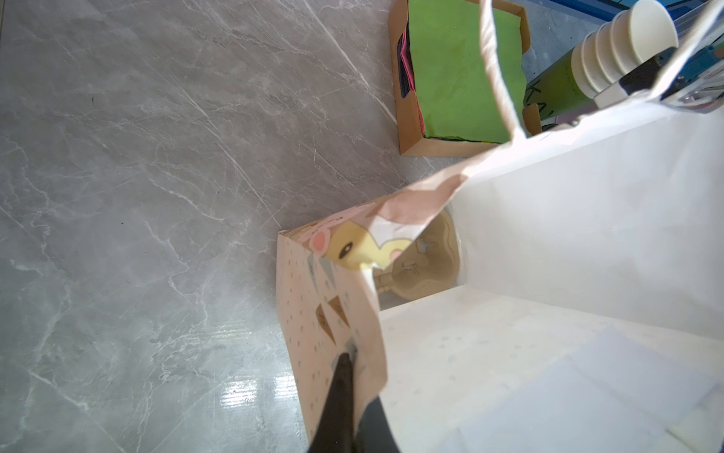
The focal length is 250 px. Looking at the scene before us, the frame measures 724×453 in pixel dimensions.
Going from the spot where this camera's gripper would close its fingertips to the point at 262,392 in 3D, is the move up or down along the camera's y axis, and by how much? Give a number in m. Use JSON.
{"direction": "down", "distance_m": 0.130}

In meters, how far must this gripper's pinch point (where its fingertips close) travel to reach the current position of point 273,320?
0.23

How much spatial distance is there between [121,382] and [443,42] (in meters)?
0.54

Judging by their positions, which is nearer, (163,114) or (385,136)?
(163,114)

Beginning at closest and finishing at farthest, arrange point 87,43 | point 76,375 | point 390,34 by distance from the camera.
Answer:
point 76,375
point 87,43
point 390,34

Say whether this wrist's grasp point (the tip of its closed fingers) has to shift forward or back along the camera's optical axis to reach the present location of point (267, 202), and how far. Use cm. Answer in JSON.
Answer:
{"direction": "forward", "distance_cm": 21.5}

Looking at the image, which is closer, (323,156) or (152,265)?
(152,265)

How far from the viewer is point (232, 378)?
0.28 meters

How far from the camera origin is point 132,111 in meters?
0.28

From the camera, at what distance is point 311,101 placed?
0.34 metres

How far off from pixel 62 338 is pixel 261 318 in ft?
0.59

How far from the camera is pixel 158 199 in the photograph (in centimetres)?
27.7

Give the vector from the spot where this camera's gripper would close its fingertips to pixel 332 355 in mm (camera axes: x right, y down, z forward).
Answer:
(-9, -1, 7)

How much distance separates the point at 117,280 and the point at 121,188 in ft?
0.29

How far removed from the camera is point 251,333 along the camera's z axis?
11.47 inches

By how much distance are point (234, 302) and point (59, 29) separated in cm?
32.7

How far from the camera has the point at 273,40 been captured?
332 mm

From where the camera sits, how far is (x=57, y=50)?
10.37 inches

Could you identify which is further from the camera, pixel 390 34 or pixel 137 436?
pixel 390 34

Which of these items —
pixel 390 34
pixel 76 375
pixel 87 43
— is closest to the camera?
pixel 76 375

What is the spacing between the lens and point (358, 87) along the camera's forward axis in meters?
0.36

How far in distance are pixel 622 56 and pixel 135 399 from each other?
25.77 inches

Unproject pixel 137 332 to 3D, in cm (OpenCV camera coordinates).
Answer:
(-22.3, 10.6, 26.1)

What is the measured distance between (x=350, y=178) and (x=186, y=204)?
197 mm

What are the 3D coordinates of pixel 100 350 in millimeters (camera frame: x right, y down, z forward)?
(-251, 119, 251)

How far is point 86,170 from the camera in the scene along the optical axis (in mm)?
261

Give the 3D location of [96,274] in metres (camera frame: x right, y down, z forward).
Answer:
(-0.259, 0.049, 0.256)
